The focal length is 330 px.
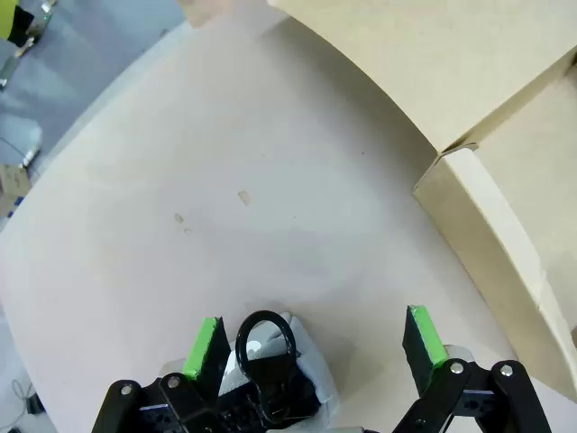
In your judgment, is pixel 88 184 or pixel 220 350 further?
pixel 88 184

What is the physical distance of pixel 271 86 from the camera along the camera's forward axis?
0.885ft

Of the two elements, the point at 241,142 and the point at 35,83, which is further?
the point at 35,83

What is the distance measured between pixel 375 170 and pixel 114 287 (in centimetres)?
25.2

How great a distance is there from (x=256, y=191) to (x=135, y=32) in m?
1.740

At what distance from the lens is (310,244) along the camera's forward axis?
0.245 m

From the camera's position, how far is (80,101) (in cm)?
144.0

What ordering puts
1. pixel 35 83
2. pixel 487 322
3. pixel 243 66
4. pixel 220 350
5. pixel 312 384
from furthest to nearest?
1. pixel 35 83
2. pixel 243 66
3. pixel 487 322
4. pixel 312 384
5. pixel 220 350

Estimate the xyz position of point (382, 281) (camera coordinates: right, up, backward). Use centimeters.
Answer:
(6.9, -4.5, -23.2)

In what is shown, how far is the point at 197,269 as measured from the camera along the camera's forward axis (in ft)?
0.847

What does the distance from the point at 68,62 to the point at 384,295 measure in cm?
219.8

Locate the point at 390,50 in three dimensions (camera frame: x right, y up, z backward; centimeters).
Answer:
(6.0, 10.1, -17.0)

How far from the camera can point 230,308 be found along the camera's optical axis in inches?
9.80

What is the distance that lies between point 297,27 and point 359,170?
15.5 cm

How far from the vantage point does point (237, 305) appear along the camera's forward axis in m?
0.248

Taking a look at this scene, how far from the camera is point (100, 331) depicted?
0.880 feet

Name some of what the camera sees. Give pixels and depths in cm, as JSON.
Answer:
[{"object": "pouch", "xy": [312, 365], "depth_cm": 16.9}, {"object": "box", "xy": [505, 244], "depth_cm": 13.9}]

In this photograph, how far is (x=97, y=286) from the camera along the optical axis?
275 mm
